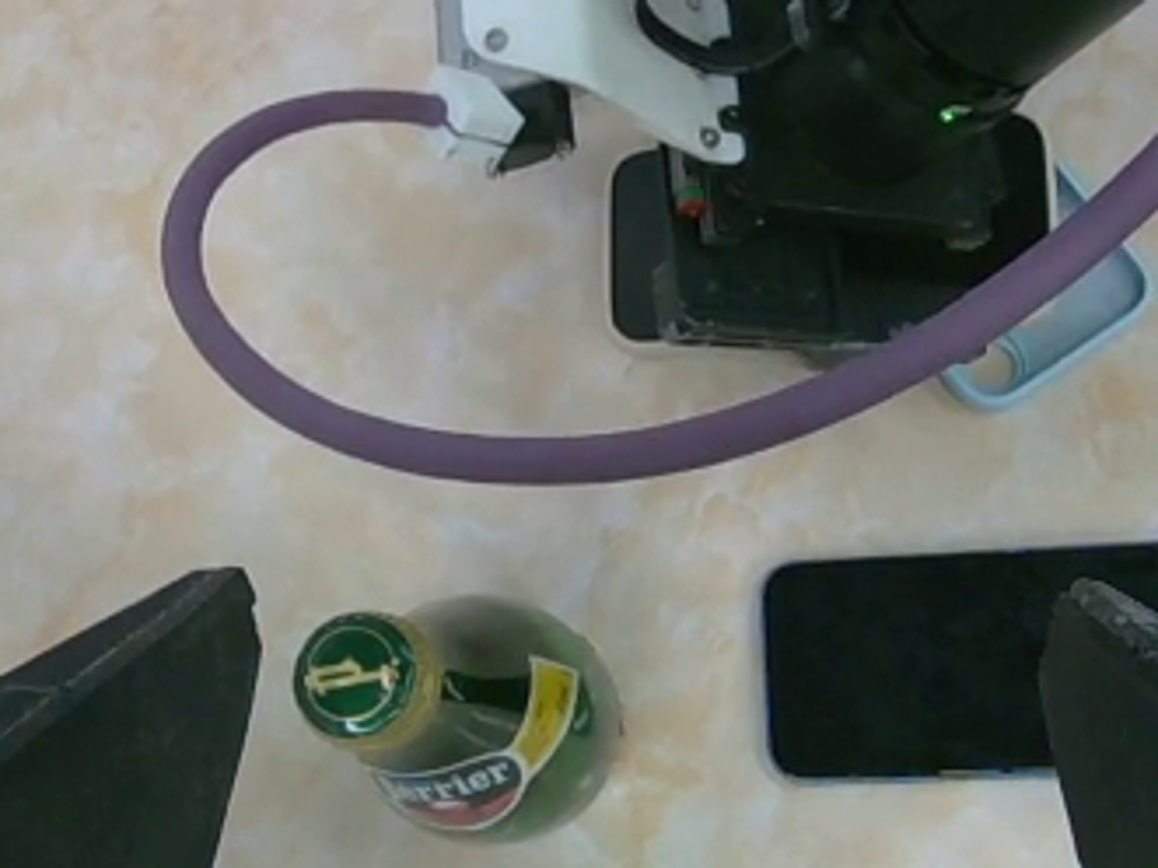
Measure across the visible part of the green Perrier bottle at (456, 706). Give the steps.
Actual span: about 6.2 cm
Endpoints: (441, 603), (476, 842)
Span in pixels = sqrt((476 - 441)^2 + (842 - 603)^2) = 242 px
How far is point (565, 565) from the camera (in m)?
0.46
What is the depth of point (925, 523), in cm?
45.1
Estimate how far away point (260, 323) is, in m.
0.50
